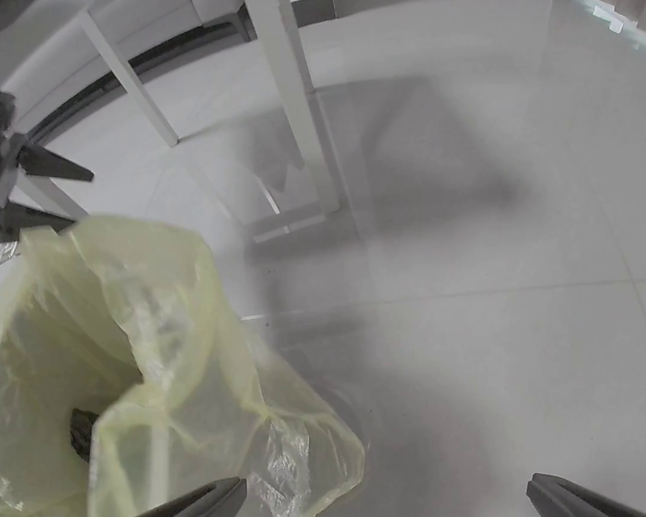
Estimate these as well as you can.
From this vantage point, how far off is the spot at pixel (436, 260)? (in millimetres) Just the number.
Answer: 373
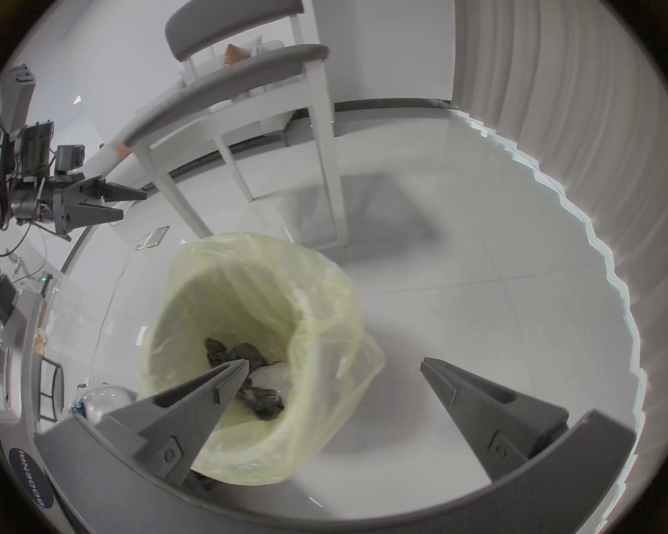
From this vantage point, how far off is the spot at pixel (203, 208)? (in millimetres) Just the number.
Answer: 806
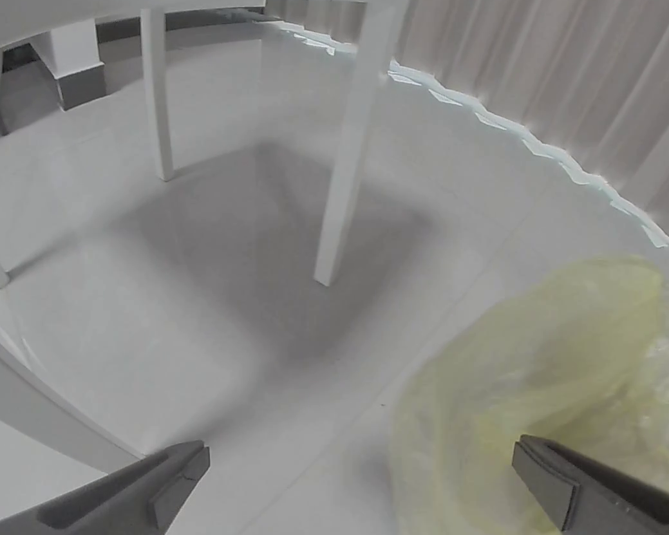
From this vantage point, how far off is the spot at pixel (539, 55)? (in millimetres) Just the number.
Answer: 968
